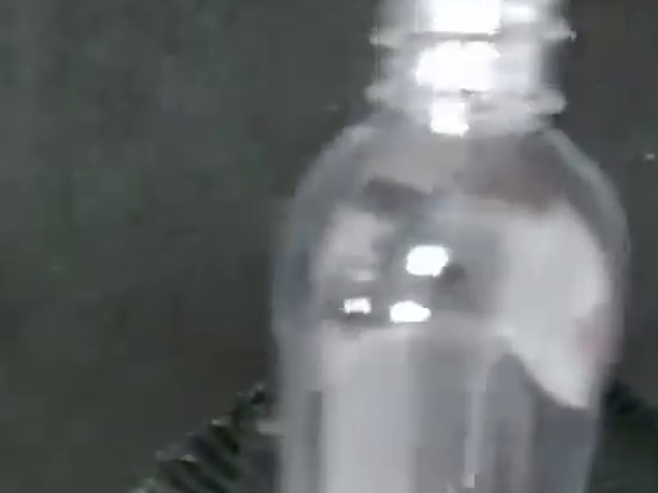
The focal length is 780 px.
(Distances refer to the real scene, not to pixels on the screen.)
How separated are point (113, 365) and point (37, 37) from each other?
4.9cm

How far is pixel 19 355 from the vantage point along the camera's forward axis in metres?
0.12

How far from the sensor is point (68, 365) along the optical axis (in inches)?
4.92

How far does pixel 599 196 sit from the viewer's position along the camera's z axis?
11.6cm

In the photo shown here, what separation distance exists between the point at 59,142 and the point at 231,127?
2.3 centimetres

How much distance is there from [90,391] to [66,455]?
0.01m

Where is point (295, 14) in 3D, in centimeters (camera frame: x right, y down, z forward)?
(-0.4, -3.1, 10.8)

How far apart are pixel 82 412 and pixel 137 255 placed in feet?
0.10

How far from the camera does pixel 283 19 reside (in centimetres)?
10.8

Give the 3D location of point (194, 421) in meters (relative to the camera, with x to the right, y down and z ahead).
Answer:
(-0.022, 0.029, 0.130)

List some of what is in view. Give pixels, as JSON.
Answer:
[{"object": "capless bottle", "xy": [449, 291]}]

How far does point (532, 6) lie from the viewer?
109 millimetres

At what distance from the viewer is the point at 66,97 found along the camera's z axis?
110 millimetres

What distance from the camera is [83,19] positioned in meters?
0.11

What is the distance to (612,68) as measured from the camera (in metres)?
0.11
